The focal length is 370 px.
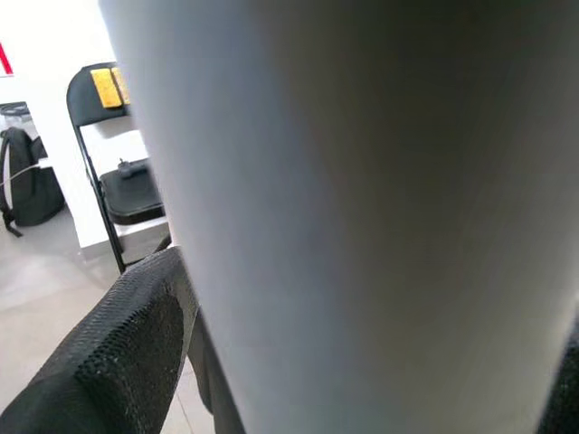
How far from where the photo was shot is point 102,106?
2.994ft

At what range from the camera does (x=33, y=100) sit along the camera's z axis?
92.0 centimetres

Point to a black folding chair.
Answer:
(128, 181)

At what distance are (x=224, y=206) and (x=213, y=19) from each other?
3.4 centimetres

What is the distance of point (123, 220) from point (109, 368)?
0.897m

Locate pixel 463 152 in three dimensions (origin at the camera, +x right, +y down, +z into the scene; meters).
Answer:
(0.031, -0.011, 0.065)

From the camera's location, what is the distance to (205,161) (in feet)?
0.245

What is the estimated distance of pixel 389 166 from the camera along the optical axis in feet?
0.212

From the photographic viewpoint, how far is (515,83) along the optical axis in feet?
0.210

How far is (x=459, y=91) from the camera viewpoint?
64 millimetres

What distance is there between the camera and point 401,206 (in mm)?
64

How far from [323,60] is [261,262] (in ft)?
0.140

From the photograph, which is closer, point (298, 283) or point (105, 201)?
point (298, 283)

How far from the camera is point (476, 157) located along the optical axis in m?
0.065

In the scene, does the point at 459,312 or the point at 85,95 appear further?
the point at 85,95

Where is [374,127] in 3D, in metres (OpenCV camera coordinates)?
(0.015, -0.015, 0.064)

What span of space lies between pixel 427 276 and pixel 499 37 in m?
0.042
